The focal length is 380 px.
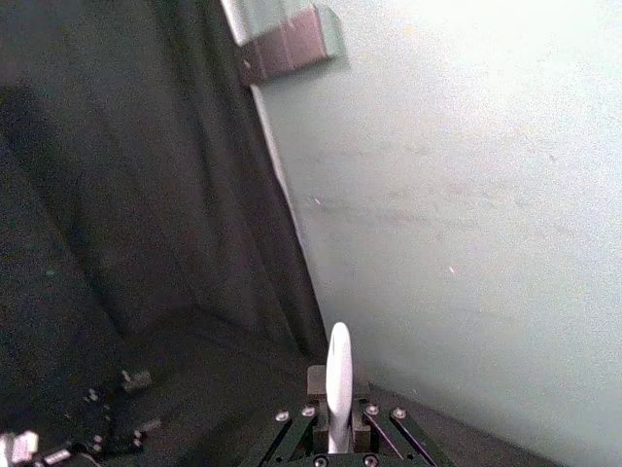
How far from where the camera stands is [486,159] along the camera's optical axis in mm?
619

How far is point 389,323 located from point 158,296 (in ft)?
1.87

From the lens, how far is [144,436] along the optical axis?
17.88 inches

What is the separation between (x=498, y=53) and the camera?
1.797 feet

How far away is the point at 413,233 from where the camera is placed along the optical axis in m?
0.78

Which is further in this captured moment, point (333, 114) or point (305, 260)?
point (305, 260)

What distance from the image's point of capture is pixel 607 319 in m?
0.59

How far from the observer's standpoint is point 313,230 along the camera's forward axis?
982mm

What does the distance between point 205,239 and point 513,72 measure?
0.73m

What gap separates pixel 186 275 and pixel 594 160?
2.817 ft

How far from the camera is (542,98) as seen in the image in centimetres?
53.4

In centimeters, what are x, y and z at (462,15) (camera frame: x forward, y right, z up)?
(55.8, 22.3, 32.3)

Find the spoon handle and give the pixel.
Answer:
(338, 385)

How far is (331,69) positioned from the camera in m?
0.75

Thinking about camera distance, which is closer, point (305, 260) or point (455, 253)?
point (455, 253)

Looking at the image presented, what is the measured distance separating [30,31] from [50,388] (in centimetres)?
69.9

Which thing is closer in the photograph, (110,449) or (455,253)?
(110,449)

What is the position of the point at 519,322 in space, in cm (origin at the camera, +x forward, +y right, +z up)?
(69.5, 38.2, -16.1)
